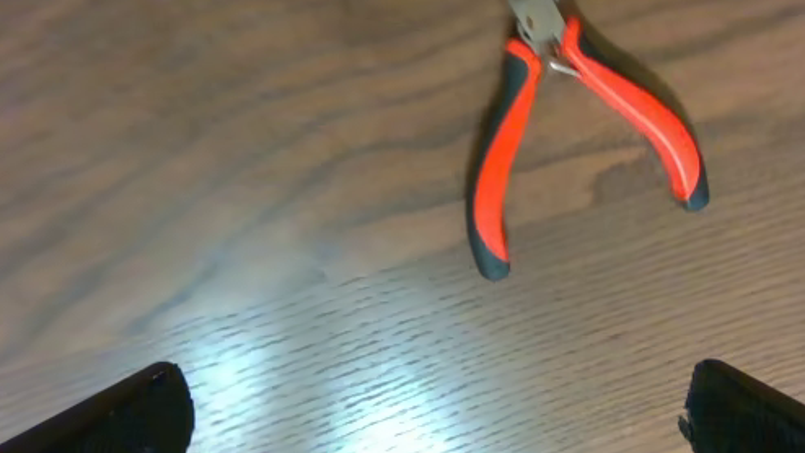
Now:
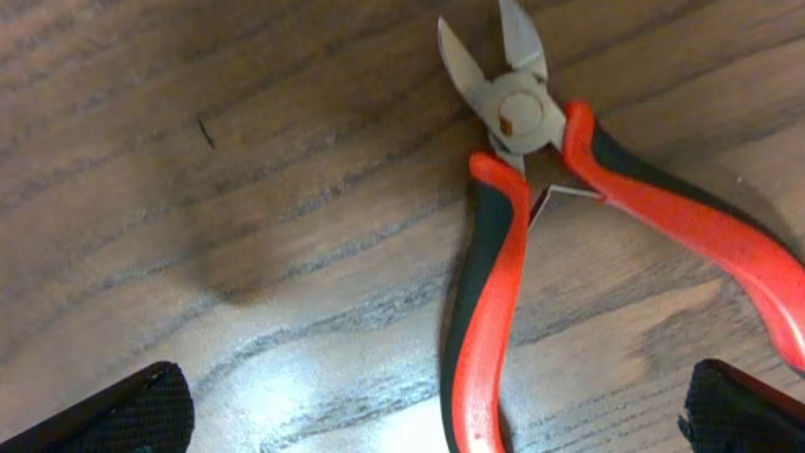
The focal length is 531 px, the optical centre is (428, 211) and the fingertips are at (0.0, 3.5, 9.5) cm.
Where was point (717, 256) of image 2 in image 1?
[647, 122]
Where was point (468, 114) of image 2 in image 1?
[507, 17]
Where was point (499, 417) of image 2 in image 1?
[503, 214]
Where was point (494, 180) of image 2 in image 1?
[520, 52]
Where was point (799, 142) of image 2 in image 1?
[699, 65]
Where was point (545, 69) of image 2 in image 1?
out of view
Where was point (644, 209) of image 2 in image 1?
[608, 84]
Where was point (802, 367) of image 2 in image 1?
[683, 197]
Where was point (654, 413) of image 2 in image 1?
[594, 230]
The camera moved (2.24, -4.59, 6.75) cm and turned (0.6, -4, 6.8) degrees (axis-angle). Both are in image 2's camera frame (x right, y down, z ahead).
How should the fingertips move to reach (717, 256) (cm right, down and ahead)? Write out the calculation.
In image 1: (647, 122)
Lens distortion: small
Corrected for the turn = (647, 122) rotated by (-0.6, 4, -6.8) degrees = (679, 97)
Parallax in y = 97 - 256 = -159 px
Pixels from centre = 97 - 211 = -114 px
Depth = (focal length · move down - pixels from centre · move ahead) / parallax = (531 · (-4.59) - (-114) · 6.75) / (-159) = (-2437.29 - (-769.5)) / (-159) = -1667.79 / (-159) = 10.5 cm
Right of the camera = (x - centre x) · depth / focal length = (717 - 428) · 10.5 / 531 = 5.7 cm
Down from the camera = (y - centre y) · depth / focal length = (256 - 211) · 10.5 / 531 = 0.9 cm
From the fingertips = (right, down, depth) - fingertips = (5.7, 0.9, 10.5) - (0.0, 3.5, 9.5) = (5.7, -2.6, 1.0) cm
Would closing now pinch that exact spot? no
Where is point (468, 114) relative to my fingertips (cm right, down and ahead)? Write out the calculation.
In image 1: (507, 17)
Lens distortion: small
Corrected for the turn = (507, 17) rotated by (-0.6, 4, -6.8) degrees = (521, 11)
Parallax in y = 11 - 114 = -103 px
Pixels from centre = 11 - 211 = -200 px
Depth = (focal length · move down - pixels from centre · move ahead) / parallax = (531 · (-4.59) - (-200) · 6.75) / (-103) = (-2437.29 - (-1350)) / (-103) = -1087.29 / (-103) = 10.6 cm
Right of the camera = (x - centre x) · depth / focal length = (468 - 428) · 10.6 / 531 = 0.8 cm
Down from the camera = (y - centre y) · depth / focal length = (114 - 211) · 10.6 / 531 = -1.9 cm
From the fingertips = (right, down, depth) - fingertips = (0.8, -1.9, 10.6) - (0.0, 3.5, 9.5) = (0.8, -5.4, 1.1) cm
Would closing now pinch that exact spot? no
